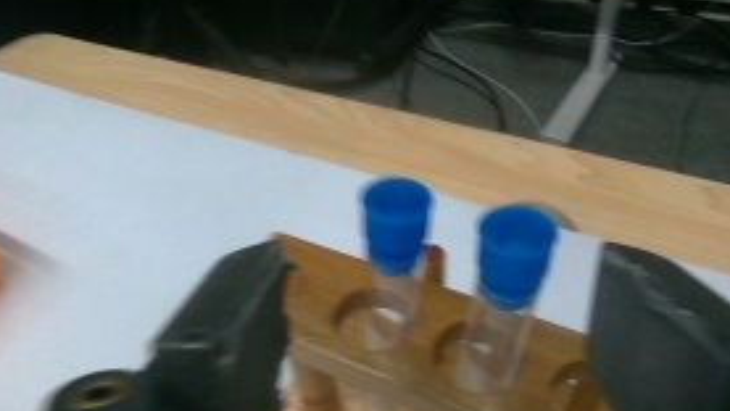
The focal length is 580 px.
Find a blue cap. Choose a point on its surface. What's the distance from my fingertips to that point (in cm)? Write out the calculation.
Where the fingertips would meet: pixel (426, 288), depth ~ 11.2 cm
Blue cap: pixel (396, 196), depth ~ 12.9 cm
Ahead = object depth - fingertip depth = 12.9 - 11.2 = 1.7 cm
Right of the fingertips ~ -0.5 cm
Down from the fingertips ~ -2.0 cm
Distance = sqrt(ahead**2 + right**2 + down**2) = sqrt(1.7**2 + (-0.5)**2 + (-2.0)**2) = 2.7 cm
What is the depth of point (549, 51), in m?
1.72
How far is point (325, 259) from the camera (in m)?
0.17
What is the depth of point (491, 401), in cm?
13.4
